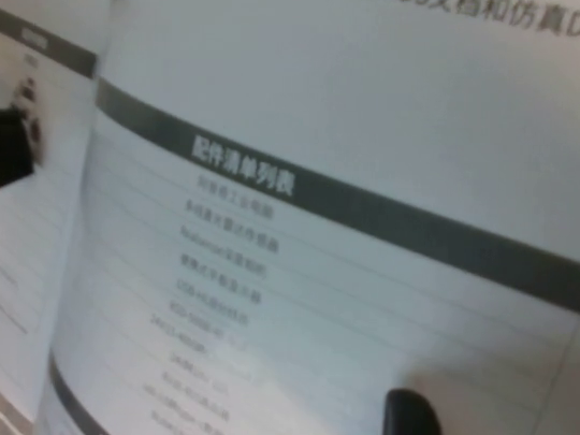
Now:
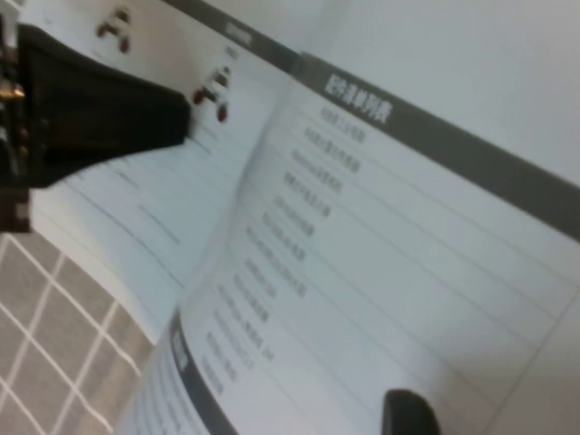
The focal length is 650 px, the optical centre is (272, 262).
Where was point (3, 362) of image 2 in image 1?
out of view
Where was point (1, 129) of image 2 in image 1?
out of view
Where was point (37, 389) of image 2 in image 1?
out of view
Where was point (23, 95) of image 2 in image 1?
out of view
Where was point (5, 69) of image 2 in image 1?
out of view
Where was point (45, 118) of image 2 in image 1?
out of view
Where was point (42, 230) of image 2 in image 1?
out of view
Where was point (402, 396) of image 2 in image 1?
on the gripper
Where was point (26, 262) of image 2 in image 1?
out of view
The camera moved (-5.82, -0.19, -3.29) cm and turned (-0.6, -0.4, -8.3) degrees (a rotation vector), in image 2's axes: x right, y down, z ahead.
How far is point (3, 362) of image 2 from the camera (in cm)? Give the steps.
Match in image 1: out of view, so can't triangulate
Depth ≈ 40.8 cm
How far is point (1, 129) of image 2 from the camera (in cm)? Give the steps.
Match in image 1: out of view, so can't triangulate
Depth ≈ 24.9 cm
